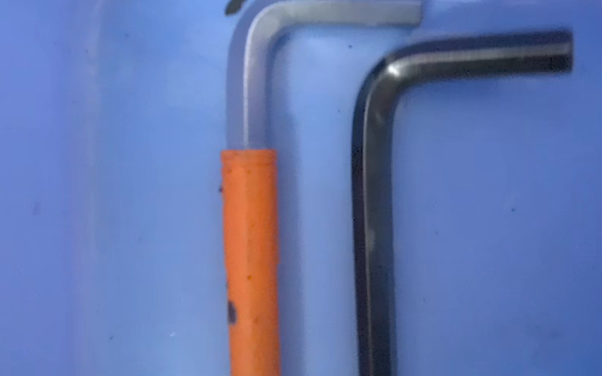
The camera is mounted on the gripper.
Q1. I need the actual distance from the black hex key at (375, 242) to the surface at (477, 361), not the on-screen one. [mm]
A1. About 39 mm apart.

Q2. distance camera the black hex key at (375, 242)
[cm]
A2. Somewhere near 11.3 cm.

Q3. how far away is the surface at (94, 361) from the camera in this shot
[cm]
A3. Around 12.0 cm.

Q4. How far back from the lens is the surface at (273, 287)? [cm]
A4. Looks like 11.0 cm.

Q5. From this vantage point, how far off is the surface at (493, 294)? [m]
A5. 0.119 m.

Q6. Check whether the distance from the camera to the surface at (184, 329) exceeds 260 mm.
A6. No

